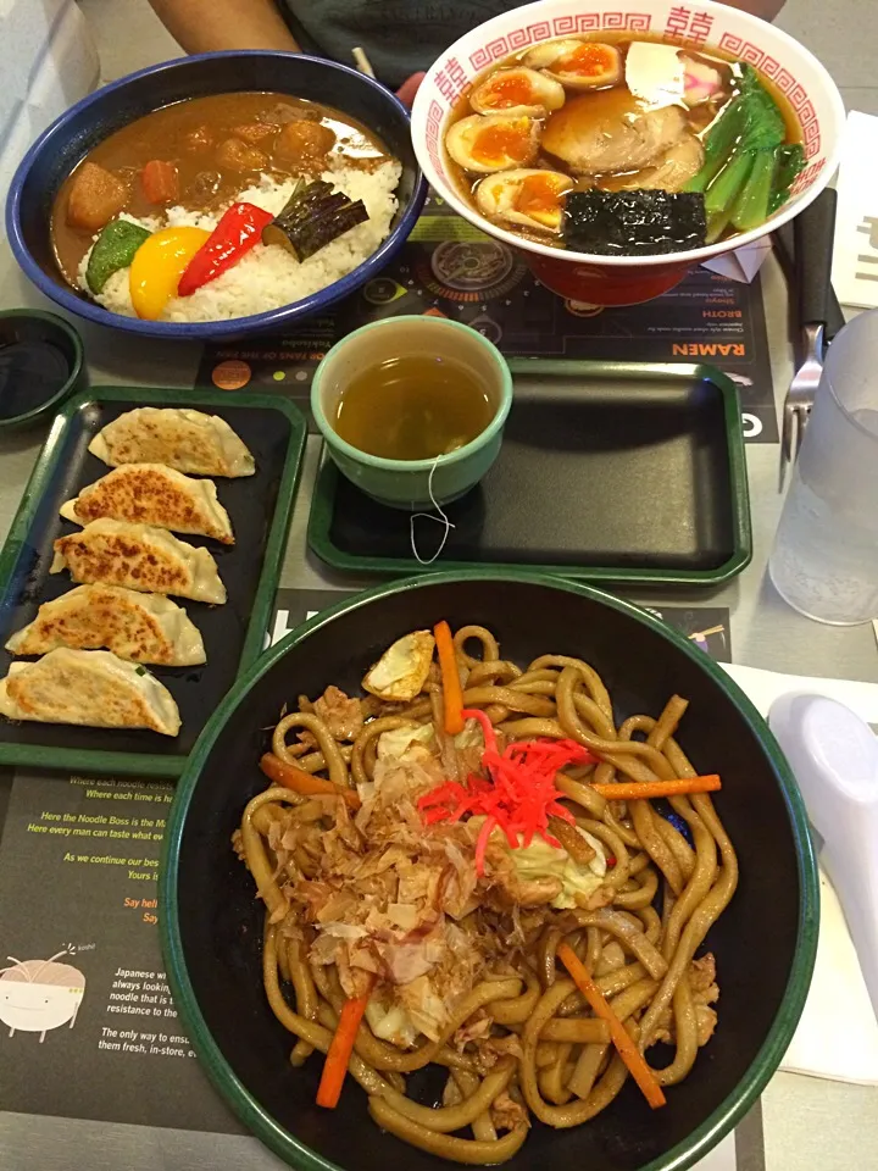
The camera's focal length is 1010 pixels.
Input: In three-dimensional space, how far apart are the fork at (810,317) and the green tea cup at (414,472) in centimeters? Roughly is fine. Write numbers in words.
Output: Twenty-two centimetres
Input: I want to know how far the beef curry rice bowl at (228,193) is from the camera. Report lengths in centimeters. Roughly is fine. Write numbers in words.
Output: Fifty-six centimetres
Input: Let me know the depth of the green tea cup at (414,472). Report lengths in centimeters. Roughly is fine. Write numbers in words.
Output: Forty-one centimetres
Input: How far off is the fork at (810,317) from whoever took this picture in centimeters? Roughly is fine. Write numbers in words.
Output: Forty-nine centimetres
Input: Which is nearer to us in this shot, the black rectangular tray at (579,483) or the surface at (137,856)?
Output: The surface at (137,856)
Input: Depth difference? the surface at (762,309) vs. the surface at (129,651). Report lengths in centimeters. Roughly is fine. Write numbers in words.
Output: Eight centimetres
